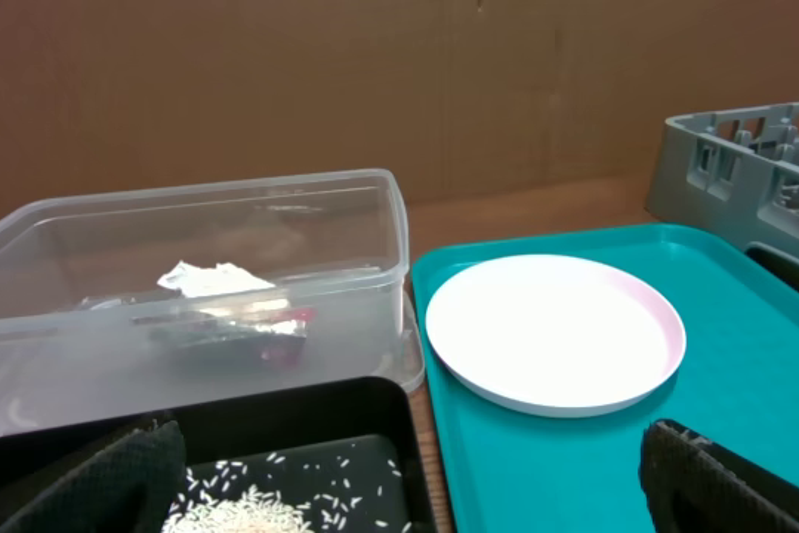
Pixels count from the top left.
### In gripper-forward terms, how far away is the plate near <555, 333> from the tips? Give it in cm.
24.1

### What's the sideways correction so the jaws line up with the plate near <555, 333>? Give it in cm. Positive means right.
+10.9

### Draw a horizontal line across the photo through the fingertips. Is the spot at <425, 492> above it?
no

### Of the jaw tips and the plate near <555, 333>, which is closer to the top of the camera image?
the plate near <555, 333>

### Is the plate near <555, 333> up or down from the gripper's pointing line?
down

